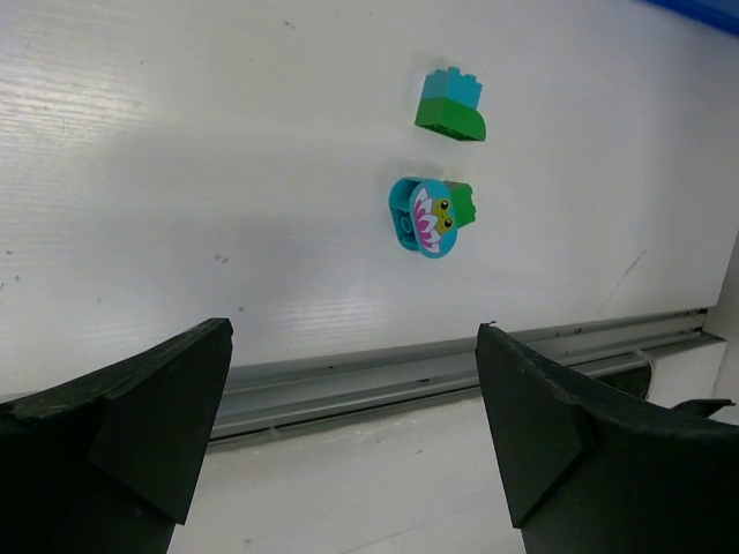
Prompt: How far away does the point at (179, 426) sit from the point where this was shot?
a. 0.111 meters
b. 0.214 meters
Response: a.

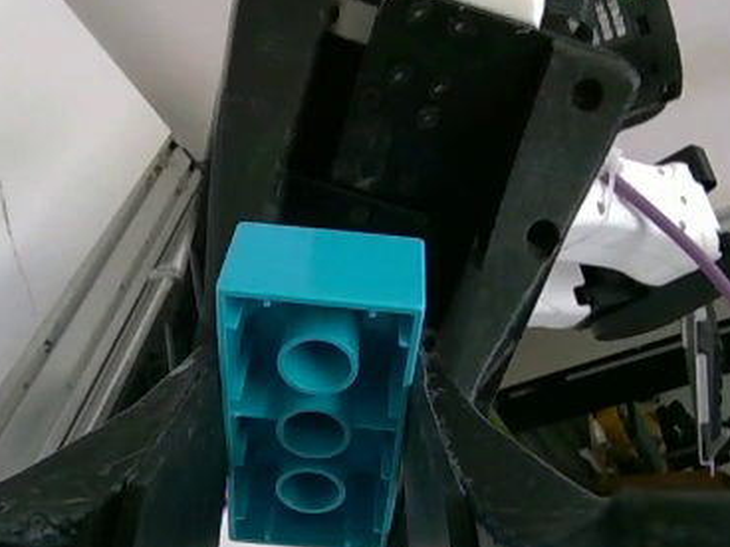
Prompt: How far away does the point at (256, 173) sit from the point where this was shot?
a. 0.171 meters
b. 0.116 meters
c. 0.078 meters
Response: a.

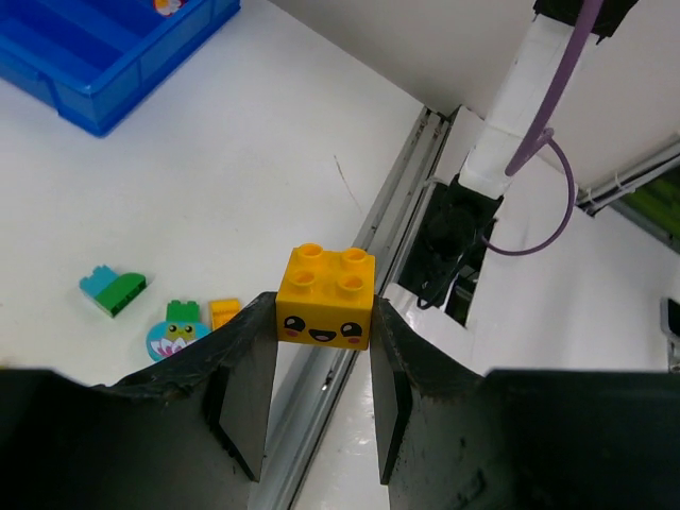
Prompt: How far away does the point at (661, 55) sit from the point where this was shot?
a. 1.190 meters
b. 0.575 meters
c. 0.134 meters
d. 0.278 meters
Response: b.

